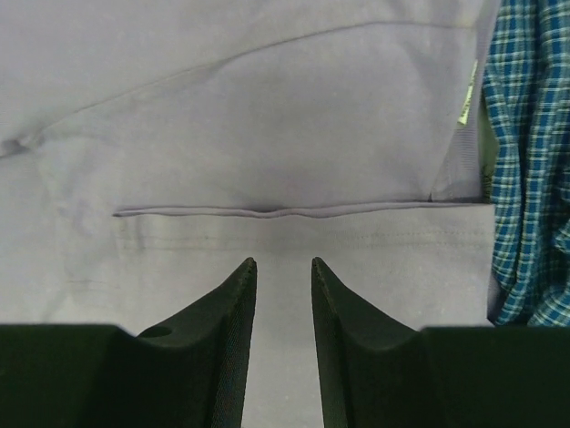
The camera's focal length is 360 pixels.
How much is the distance from pixel (88, 213) to pixel (22, 120) (cm)?
=> 5.8 centimeters
How much distance separates the camera from pixel (245, 292) (cm)?
=> Maybe 10.7 centimeters.
what is distance of pixel (22, 120) to the camera
I need it in cm.
=> Looks like 18.8 centimeters.
